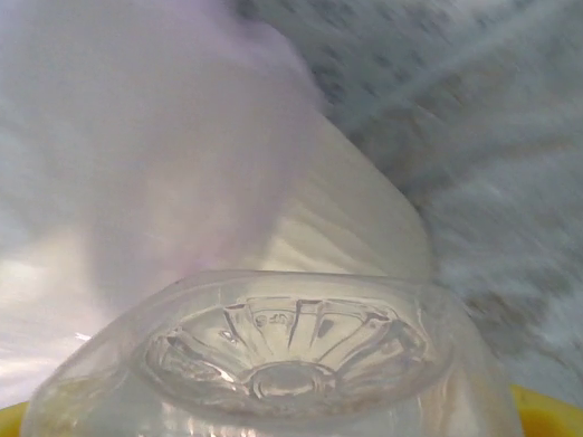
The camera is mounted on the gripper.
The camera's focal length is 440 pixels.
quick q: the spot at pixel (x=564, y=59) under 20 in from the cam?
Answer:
yes
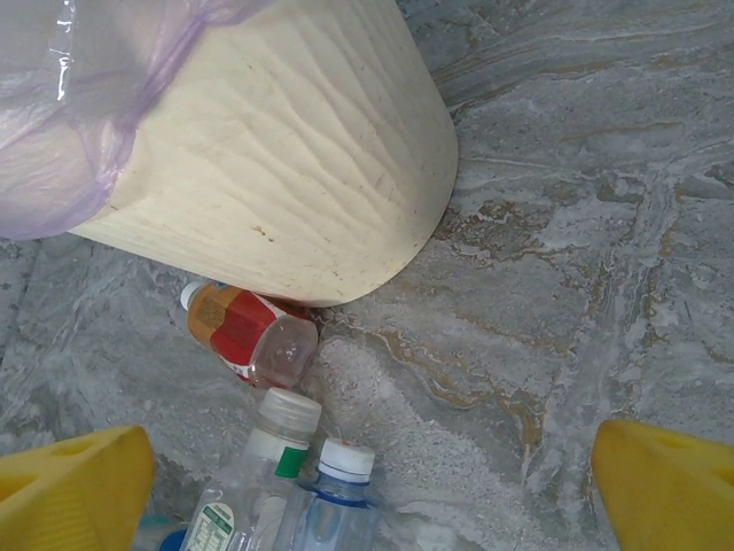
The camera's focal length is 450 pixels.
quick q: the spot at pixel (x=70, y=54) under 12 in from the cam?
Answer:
yes
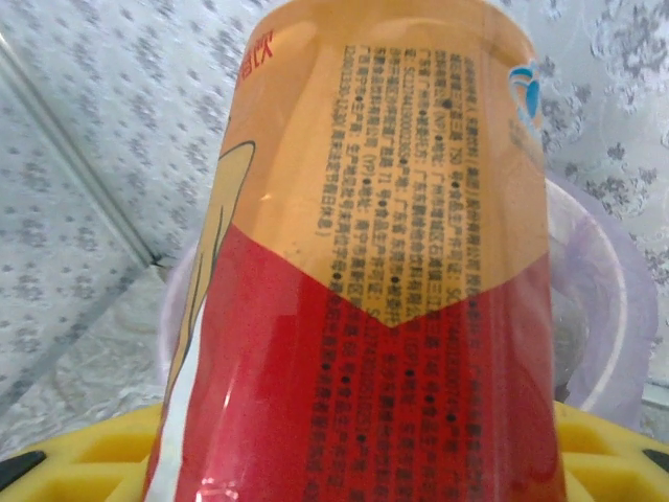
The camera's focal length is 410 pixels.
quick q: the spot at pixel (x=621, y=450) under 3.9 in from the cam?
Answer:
yes
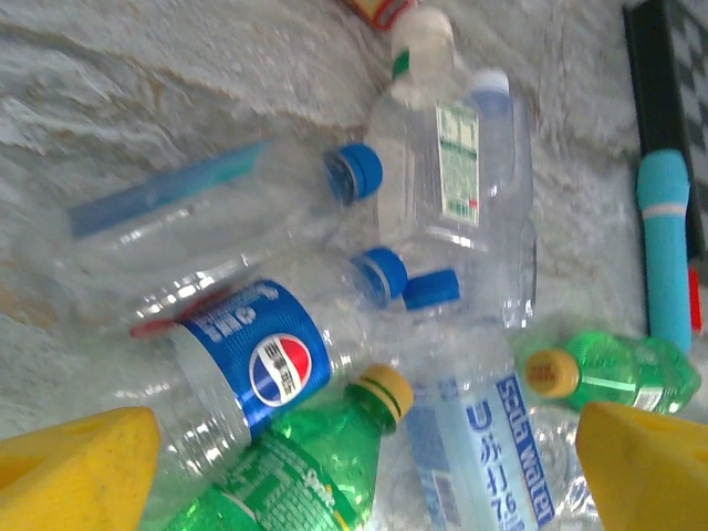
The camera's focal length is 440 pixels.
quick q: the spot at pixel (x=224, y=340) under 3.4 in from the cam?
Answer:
no
